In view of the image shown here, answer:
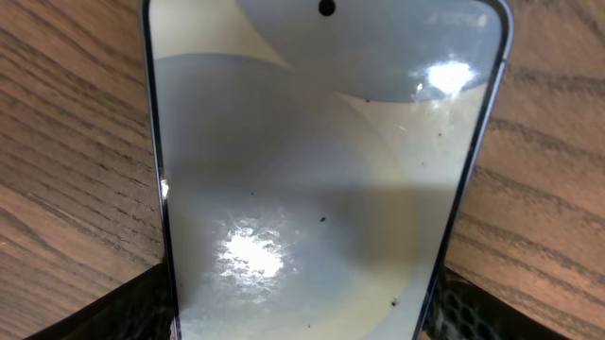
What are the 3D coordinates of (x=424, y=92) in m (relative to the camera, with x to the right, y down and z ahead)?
(0.027, -0.017, 0.067)

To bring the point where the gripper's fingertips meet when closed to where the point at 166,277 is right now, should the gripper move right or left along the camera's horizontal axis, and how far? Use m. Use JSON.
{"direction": "left", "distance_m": 0.038}

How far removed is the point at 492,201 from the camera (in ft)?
0.293

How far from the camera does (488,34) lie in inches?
2.51

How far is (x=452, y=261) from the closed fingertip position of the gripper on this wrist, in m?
0.049

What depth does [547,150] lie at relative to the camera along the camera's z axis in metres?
0.083

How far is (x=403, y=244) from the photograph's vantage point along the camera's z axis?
0.262ft

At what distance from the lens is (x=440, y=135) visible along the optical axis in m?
0.070

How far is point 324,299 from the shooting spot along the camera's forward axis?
8.6 centimetres

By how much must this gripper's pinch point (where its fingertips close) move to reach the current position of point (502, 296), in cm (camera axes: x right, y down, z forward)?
(6.8, 0.9, 0.7)

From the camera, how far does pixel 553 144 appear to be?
0.271ft

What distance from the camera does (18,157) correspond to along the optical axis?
0.085m

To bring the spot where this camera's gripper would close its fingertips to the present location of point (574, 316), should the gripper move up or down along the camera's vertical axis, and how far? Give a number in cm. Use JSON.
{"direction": "down", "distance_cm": 1.7}

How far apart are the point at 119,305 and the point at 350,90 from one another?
2.73 inches

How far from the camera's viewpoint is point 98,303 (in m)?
0.067

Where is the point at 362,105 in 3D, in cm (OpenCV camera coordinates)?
(1.3, -1.4, 6.8)

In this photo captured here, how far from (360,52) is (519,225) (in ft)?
0.240

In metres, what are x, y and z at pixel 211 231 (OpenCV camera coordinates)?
(-0.024, 0.016, 0.078)

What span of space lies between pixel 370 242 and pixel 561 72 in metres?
0.064

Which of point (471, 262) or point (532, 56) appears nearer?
point (532, 56)

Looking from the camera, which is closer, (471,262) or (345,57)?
(345,57)

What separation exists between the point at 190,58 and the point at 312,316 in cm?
7.5

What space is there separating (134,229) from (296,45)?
0.073 meters

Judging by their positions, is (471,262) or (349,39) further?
(471,262)
